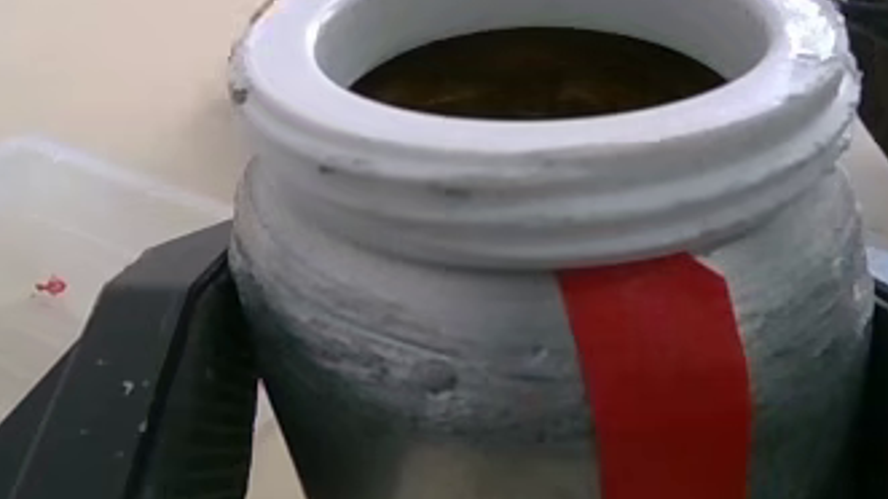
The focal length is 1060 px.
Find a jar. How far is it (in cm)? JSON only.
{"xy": [548, 210], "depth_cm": 6.2}
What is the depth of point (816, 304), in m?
0.069
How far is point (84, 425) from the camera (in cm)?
6.7
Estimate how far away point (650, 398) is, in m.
0.063
